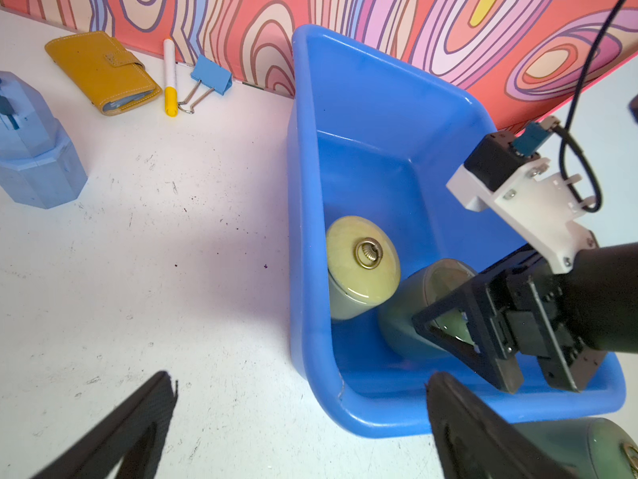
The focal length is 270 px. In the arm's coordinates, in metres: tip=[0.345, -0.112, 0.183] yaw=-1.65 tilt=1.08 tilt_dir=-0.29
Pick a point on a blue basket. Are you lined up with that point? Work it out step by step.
Blue basket: at (384, 130)
Where the gripper would land if it went straight down: (229, 405)
Offset right in the picture ≈ 0.191 m
Offset up in the picture ≈ 0.361 m
Picture right, in the arm's axes = (cos(yaw), sin(yaw)) = (cos(-1.65), sin(-1.65)) = (-0.079, -0.997)
Picture up, in the arm's axes = (-sin(yaw), cos(yaw)) = (0.997, -0.079)
Move = offset right × picture right + offset up × picture up = 0.191 × (-0.079, -0.997) + 0.361 × (0.997, -0.079) = (0.345, -0.219) m
New position = tip + move = (0.345, -0.112) + (0.345, -0.219) = (0.690, -0.331) m
Length of the move = √(0.345² + (-0.219)²) = 0.409 m
Lined up (within 0.02 m)? 0.409 ≥ 0.02, so no
